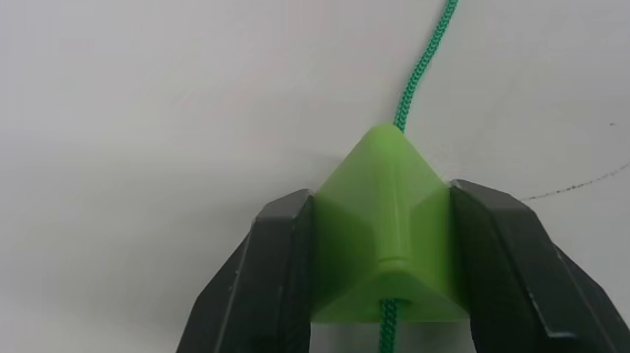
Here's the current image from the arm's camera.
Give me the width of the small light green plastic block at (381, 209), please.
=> That'd be about 2.7 centimetres.
